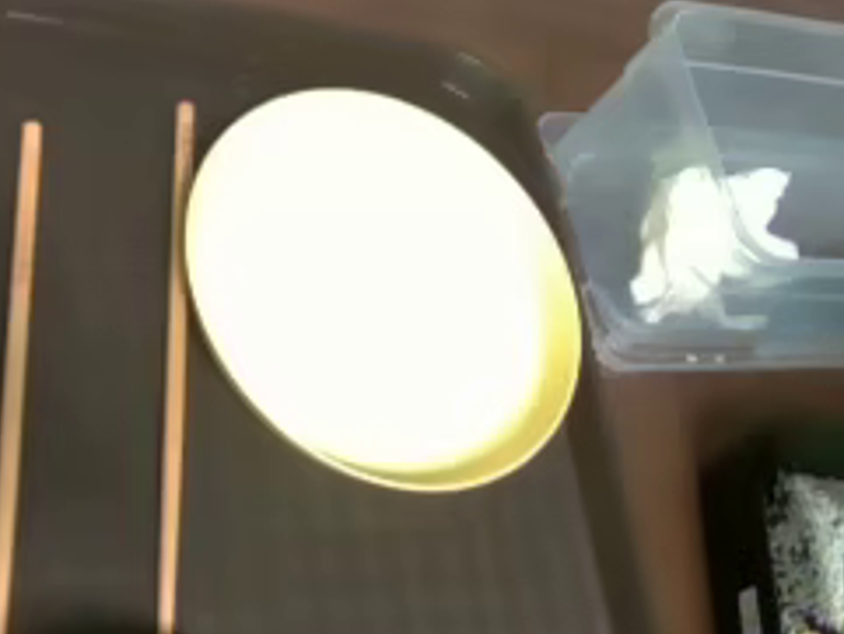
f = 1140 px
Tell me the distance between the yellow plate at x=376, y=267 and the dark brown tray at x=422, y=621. 0.152 metres.
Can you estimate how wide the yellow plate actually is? 0.184 metres.
